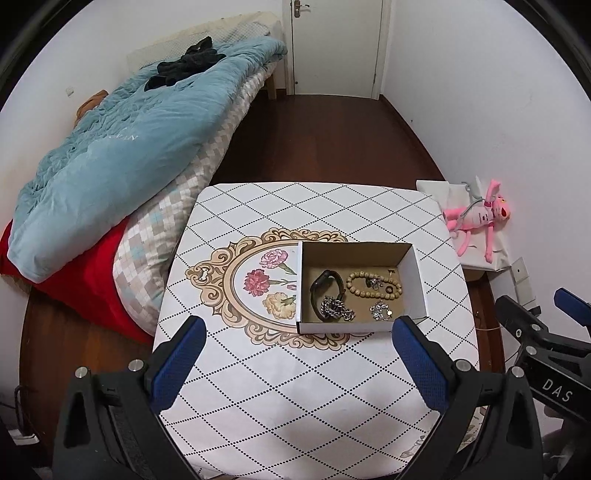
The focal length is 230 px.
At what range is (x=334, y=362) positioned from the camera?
0.968ft

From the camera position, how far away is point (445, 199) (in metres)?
0.790

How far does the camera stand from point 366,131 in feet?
4.732

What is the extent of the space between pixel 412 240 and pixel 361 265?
5.16 inches

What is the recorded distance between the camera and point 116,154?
0.333 m

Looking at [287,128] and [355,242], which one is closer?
[355,242]

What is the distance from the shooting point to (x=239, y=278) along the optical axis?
36.8 cm

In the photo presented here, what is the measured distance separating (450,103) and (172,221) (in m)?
1.367

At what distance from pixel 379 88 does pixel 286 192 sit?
2.099 meters

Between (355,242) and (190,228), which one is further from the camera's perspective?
(190,228)

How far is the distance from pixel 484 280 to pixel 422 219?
0.655m

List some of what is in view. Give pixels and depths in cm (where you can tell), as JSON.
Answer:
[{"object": "black smartwatch", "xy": [322, 286], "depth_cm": 35.6}, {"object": "blue duvet", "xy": [122, 148], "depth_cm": 34.2}, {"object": "pink plush toy", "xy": [477, 218], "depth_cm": 66.2}, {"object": "white cardboard box", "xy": [413, 267], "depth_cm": 31.0}, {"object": "silver chain", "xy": [337, 309]}, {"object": "table", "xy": [288, 388], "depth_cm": 27.6}]

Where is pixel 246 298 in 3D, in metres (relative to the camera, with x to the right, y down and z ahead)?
(-0.081, 0.076, 0.350)

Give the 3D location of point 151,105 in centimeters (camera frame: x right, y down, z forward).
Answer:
(-68.6, -68.6, 73.1)

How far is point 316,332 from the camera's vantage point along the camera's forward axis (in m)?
0.301

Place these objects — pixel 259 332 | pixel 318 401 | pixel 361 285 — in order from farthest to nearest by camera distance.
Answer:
pixel 361 285 > pixel 259 332 > pixel 318 401

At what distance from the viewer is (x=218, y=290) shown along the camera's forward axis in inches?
14.06

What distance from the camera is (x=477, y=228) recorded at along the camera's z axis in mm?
703
